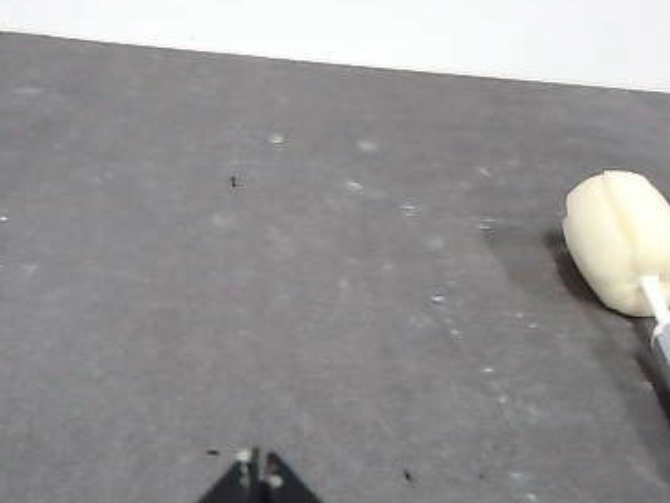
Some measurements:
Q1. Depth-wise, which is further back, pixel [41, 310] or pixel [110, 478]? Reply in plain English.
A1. Pixel [41, 310] is further away.

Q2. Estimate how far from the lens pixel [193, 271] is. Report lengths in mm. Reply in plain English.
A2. Roughly 410 millimetres.

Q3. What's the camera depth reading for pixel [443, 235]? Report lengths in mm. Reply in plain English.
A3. That's 489 millimetres.

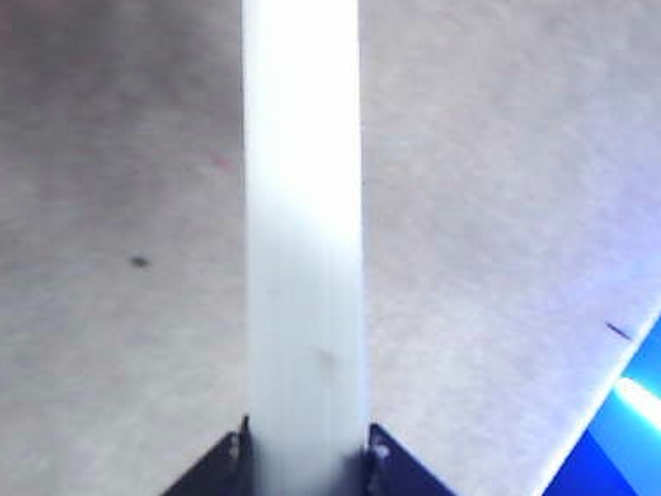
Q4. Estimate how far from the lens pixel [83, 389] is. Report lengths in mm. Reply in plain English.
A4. Roughly 267 millimetres.

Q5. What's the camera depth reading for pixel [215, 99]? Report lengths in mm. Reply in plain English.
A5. That's 265 millimetres.

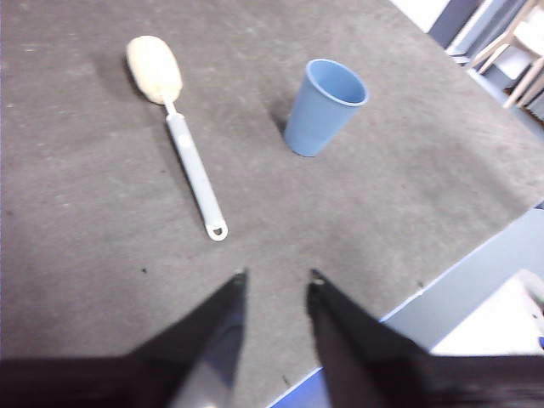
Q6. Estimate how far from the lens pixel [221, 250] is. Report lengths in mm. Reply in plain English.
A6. Roughly 390 millimetres.

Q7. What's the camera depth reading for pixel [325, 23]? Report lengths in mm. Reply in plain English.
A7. That's 818 millimetres.

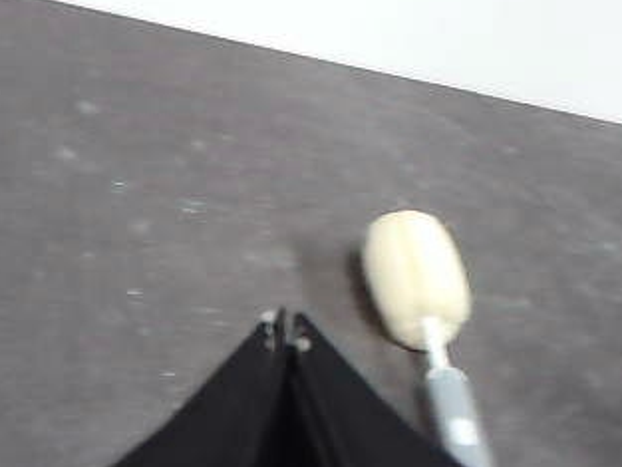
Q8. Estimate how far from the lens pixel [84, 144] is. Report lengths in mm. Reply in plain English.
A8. Roughly 571 millimetres.

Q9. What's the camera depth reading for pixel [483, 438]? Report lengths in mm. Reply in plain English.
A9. That's 460 millimetres.

